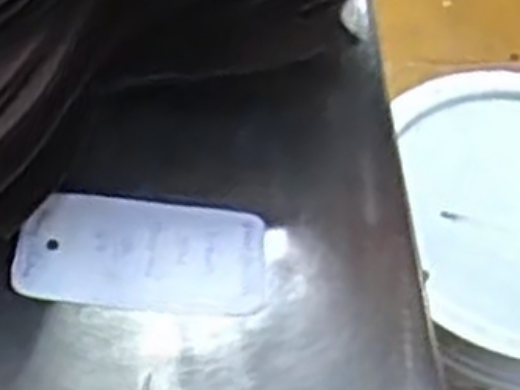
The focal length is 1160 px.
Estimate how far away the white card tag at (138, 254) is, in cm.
49.2
